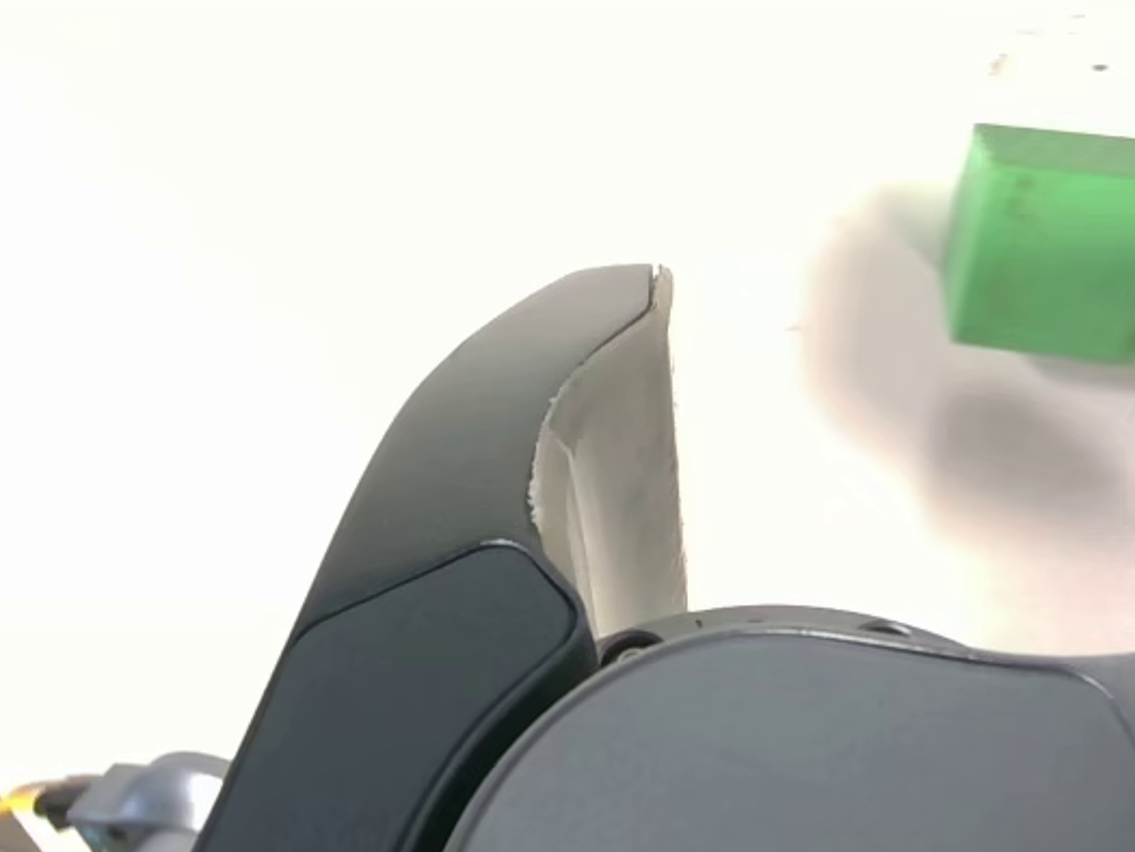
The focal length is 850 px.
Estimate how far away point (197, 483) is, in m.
0.320
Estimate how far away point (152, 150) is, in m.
0.260
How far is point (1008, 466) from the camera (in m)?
0.237
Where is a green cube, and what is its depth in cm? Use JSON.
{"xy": [1071, 223], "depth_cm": 16.7}
